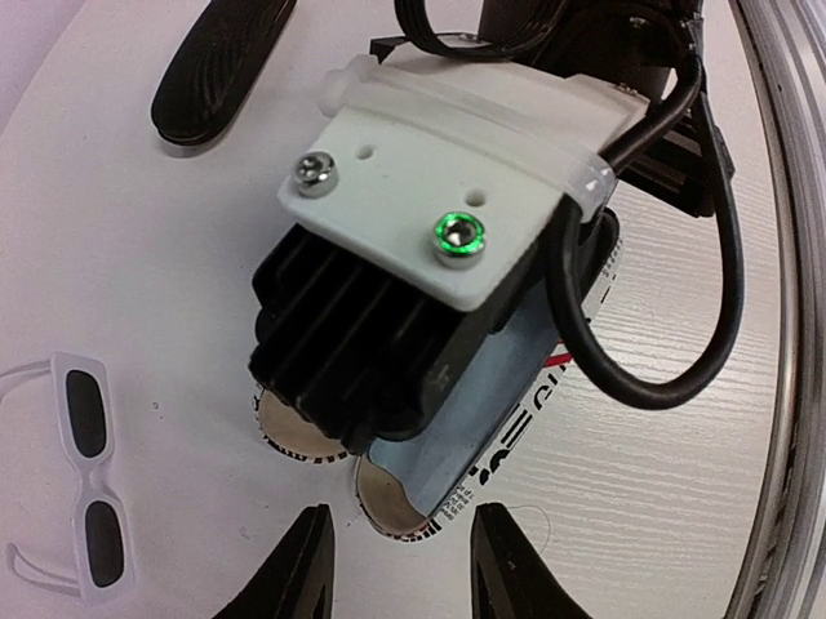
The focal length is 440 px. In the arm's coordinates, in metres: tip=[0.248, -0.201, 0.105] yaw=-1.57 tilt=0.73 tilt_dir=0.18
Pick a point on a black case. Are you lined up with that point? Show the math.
Black case: pixel (220, 65)
Going straight down, the gripper lands at: (435, 478)
Gap right in the picture ~ -0.127 m
Gap up in the picture ~ 0.235 m
Picture right, in the arm's axes = (cos(yaw), sin(yaw)) = (cos(-1.57), sin(-1.57)) = (0.001, -1.000)
Picture up, in the arm's axes = (-sin(yaw), cos(yaw)) = (1.000, 0.001)
Move = gap right * picture right + gap up * picture up = -0.127 * (0.001, -1.000) + 0.235 * (1.000, 0.001) = (0.235, 0.127) m
New position = tip + move = (0.248, -0.201) + (0.235, 0.127) = (0.483, -0.074) m
Distance to move = sqrt(0.235**2 + 0.127**2) = 0.267 m
Lined up (within 0.02 m)? 0.267 >= 0.02, so no
